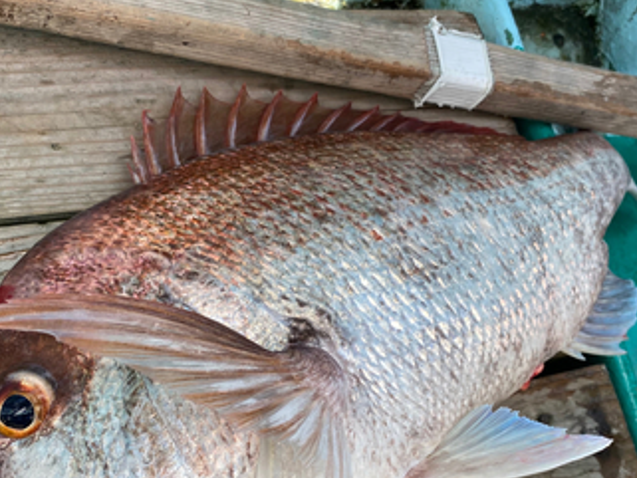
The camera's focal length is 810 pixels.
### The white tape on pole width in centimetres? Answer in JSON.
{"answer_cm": 3.5}

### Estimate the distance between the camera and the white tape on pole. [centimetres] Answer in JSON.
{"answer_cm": 50.3}

